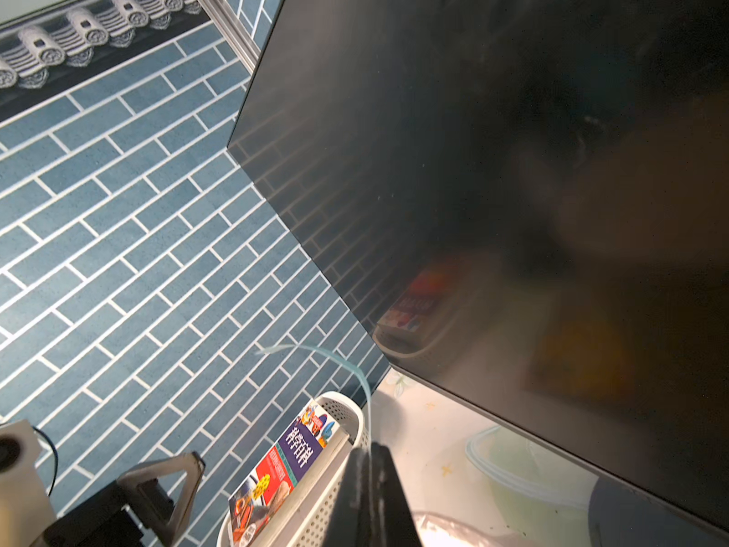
So how far away from us is the pale blue sticky note at (345, 363) in this picture? Give it in cm. Just the number. -> 80.6
When you look at this picture and think about how far things are from the camera, which would you say is nearer, point (153, 160) or point (508, 338)? -> point (508, 338)
Could you estimate how far point (704, 69) is from the camera? Give it in cm. Just the number. -> 7.7
Need depth of point (415, 251) from the camera. Give it in cm. Just the number. -> 21.3
How much deeper does point (331, 334) sit in the image than point (15, 332)? Give it in cm. Just the number. -> 30.0
how far away is point (100, 52) from the camera in this shot
Give it in cm. Just the number. -> 55.8
